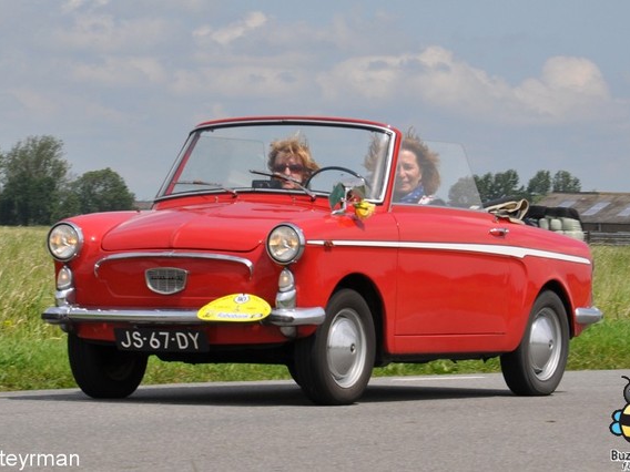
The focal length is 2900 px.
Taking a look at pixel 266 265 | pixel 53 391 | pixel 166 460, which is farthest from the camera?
pixel 53 391

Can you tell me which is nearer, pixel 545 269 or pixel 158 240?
pixel 158 240

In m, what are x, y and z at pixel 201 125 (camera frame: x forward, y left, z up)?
(20.00, 0.78, 0.76)

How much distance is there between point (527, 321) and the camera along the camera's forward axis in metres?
19.9

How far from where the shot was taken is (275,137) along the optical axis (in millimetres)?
19097

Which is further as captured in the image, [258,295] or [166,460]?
[258,295]

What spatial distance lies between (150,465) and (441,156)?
29.1 ft

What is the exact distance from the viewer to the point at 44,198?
62.7 metres

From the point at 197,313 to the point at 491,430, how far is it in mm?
2158

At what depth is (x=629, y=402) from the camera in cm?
1651

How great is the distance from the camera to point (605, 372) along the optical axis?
24160 mm

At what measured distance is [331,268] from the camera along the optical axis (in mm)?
16227

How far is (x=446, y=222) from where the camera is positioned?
18631 mm

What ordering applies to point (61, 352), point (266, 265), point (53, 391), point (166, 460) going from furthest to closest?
point (61, 352), point (53, 391), point (266, 265), point (166, 460)

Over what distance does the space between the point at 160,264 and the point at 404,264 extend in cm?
186

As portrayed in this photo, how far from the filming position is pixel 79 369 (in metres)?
17.3

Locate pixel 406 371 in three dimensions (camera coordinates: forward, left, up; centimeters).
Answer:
(2521, -80, -118)

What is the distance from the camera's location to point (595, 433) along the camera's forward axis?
14514 millimetres

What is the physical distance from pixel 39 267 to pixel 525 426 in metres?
19.9

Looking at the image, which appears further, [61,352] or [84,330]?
[61,352]

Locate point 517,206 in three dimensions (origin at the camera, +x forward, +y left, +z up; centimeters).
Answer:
(2120, -148, 21)

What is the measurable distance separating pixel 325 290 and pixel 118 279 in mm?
1263

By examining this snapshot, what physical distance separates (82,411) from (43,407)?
556 millimetres
